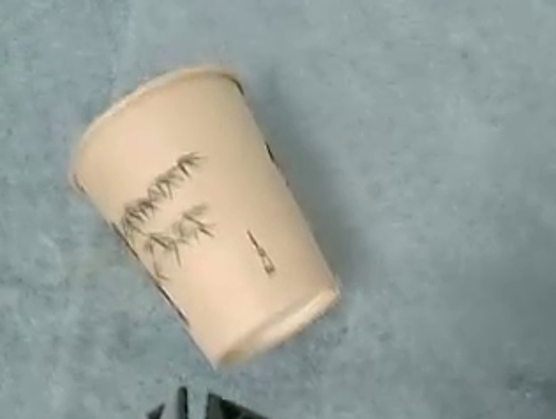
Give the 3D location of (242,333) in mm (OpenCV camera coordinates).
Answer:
(-11, 40, 257)

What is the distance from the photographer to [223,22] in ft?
1.19

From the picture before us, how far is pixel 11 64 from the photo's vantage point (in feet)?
1.22

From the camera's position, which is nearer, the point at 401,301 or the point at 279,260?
the point at 279,260

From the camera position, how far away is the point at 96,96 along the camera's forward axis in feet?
1.18

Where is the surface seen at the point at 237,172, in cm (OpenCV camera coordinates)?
(-1.4, -1.2, 27.0)

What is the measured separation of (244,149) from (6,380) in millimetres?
140

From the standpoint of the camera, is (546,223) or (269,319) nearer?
(269,319)

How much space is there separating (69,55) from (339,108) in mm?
128

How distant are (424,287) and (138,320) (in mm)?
114

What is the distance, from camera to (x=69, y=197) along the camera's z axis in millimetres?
344

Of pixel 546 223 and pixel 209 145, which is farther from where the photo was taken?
pixel 546 223

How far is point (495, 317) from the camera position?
0.30 meters

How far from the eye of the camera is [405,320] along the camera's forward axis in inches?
11.89

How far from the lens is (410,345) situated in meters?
0.30

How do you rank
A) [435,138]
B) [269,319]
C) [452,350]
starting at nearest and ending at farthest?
[269,319]
[452,350]
[435,138]

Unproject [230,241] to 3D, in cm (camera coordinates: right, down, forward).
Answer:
(-1.6, 1.0, 26.1)

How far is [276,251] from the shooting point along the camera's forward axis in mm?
262

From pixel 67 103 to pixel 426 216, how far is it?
166 mm

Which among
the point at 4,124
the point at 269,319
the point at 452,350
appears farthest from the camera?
the point at 4,124

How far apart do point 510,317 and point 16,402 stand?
7.72 inches

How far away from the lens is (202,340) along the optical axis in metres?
0.27

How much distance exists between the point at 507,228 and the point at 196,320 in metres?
0.13
